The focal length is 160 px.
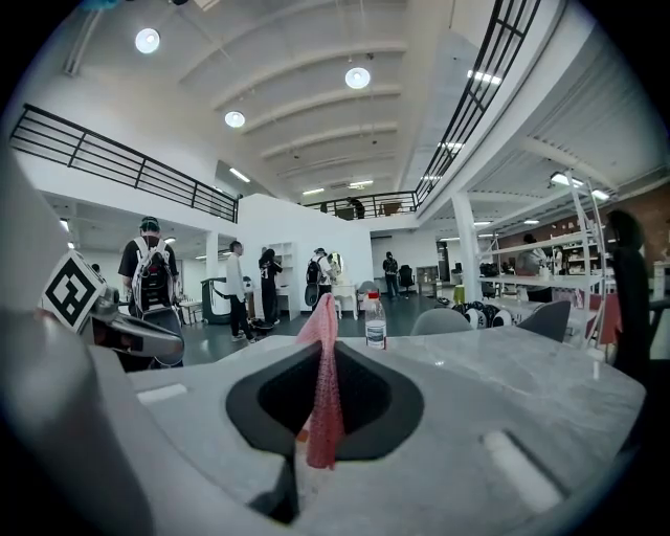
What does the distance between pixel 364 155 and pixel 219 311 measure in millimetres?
6661

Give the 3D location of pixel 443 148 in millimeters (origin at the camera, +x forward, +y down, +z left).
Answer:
(2680, -2638, -2546)

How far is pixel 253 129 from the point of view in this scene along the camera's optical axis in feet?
13.017

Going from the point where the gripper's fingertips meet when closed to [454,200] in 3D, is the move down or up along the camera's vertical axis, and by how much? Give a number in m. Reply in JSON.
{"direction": "up", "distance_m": 1.265}

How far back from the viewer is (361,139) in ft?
14.867

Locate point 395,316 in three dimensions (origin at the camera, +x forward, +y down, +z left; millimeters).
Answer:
(3007, 1079, -1295)

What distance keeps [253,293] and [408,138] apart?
19.470 feet

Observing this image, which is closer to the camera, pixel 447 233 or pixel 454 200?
pixel 454 200

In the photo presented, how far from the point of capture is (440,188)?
2821 millimetres

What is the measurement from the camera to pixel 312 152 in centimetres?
513.9

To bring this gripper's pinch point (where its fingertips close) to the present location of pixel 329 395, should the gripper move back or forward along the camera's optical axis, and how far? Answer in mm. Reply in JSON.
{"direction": "back", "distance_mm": 20}

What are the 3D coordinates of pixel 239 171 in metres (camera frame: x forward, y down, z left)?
(4.476, -3.142, 3.128)

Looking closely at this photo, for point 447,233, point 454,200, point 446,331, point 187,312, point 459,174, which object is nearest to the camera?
point 446,331

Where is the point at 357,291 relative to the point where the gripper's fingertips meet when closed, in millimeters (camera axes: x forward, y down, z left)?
(3230, 544, -562)

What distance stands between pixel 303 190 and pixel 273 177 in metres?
1.339

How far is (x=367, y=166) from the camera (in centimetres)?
547.2

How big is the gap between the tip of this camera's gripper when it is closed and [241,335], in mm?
2824

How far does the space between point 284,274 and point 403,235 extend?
12.831ft

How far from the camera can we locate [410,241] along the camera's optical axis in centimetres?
486.0

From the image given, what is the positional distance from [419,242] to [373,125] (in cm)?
404.6

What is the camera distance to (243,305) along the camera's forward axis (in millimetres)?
2261

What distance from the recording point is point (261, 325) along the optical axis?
2.708 meters

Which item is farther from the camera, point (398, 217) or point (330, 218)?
point (398, 217)

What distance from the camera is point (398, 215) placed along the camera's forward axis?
4685mm

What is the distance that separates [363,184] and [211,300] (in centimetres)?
610.6

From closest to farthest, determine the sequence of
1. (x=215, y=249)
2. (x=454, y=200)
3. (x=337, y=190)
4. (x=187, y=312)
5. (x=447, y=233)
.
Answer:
(x=454, y=200) < (x=187, y=312) < (x=215, y=249) < (x=447, y=233) < (x=337, y=190)

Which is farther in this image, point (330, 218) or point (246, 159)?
point (246, 159)
